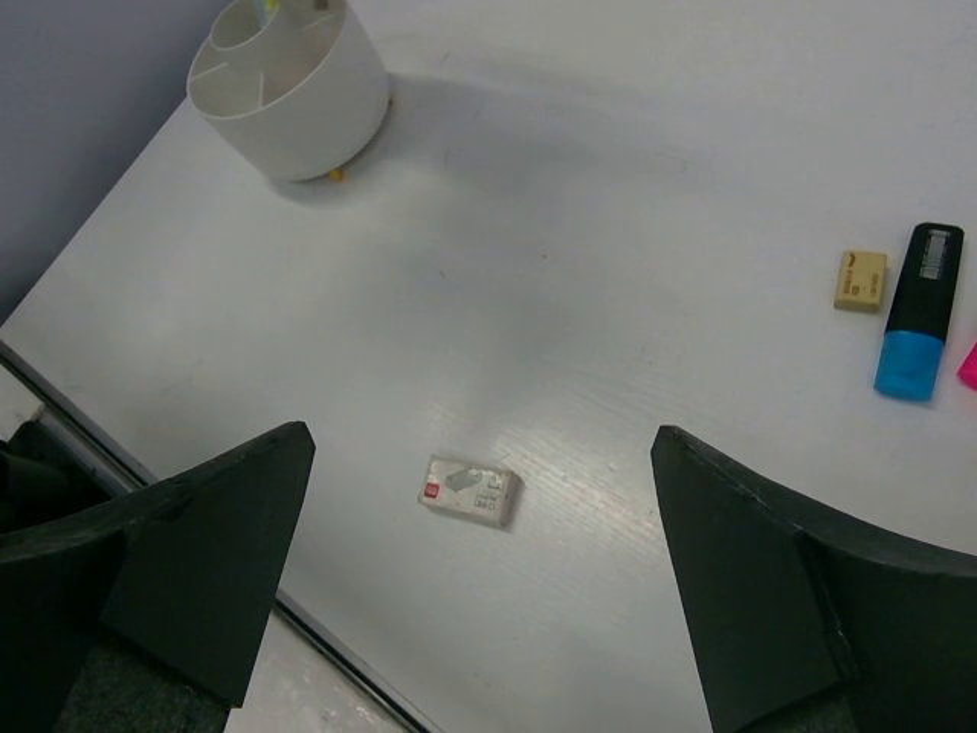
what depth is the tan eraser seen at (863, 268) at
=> 33.3 cm.
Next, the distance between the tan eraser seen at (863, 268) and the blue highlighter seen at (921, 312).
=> 3.9 cm.
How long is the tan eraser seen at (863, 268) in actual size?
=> 3.4 cm.
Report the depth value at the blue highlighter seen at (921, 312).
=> 31.1 cm.
